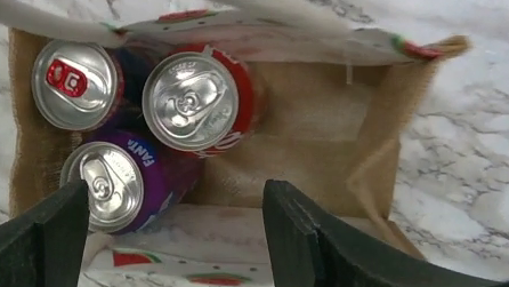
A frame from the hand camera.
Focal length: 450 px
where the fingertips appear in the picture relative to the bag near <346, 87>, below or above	below
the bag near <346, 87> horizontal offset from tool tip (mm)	right by 120
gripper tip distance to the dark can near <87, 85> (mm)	112
